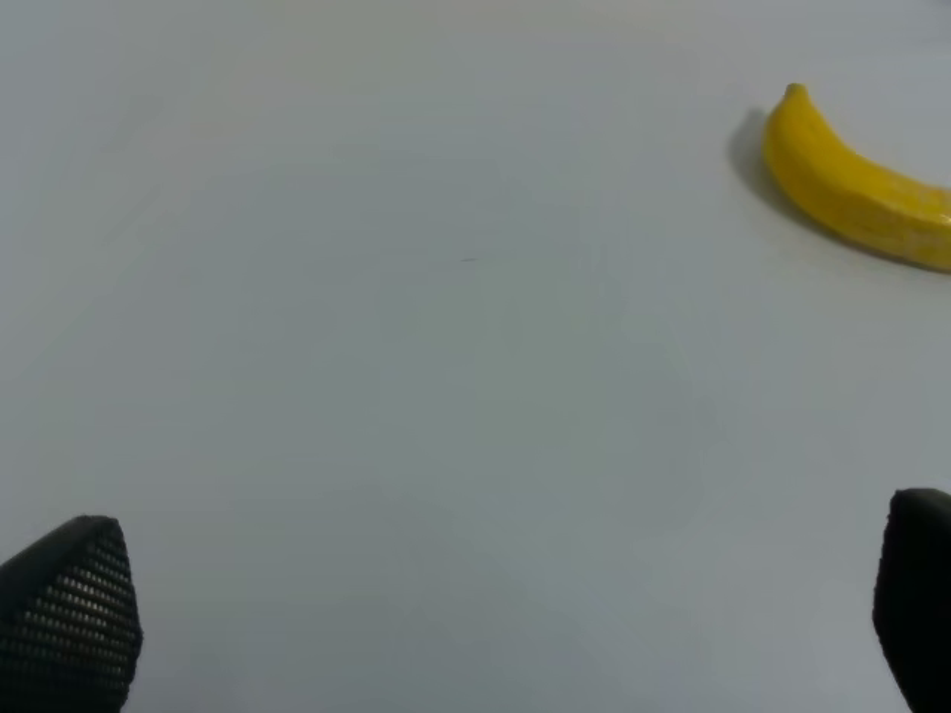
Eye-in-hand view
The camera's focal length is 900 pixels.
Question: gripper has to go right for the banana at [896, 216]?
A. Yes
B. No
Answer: A.

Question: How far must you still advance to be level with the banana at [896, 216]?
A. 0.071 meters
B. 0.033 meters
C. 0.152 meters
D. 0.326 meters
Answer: D.

